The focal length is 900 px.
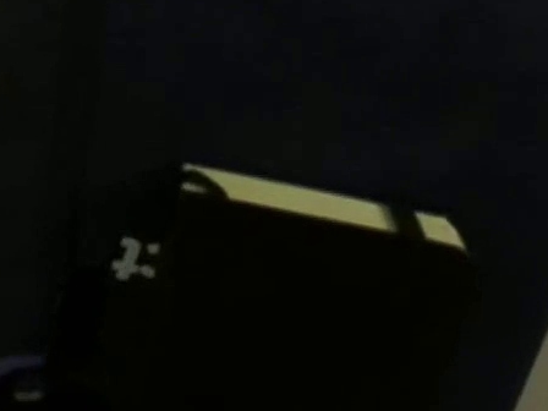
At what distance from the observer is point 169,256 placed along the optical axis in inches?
7.46

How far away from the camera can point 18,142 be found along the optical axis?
19.6 centimetres

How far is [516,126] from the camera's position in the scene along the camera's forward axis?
0.659 ft

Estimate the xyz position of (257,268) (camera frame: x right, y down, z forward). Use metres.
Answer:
(-0.004, 0.013, 0.190)

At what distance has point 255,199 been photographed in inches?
7.30

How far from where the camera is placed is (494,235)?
0.696ft

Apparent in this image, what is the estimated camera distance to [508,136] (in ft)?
0.662

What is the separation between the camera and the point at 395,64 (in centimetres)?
19.3

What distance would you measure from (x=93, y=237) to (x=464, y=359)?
96 mm

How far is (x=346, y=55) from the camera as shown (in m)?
0.192

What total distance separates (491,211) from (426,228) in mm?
24

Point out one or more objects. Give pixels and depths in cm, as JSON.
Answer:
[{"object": "dark-blue book", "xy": [355, 3], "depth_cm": 18.7}, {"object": "small black book", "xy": [284, 318], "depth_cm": 19.4}]

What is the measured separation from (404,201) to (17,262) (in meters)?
0.091

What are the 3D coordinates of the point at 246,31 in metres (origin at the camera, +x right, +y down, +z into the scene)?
(-0.006, -0.036, 0.188)
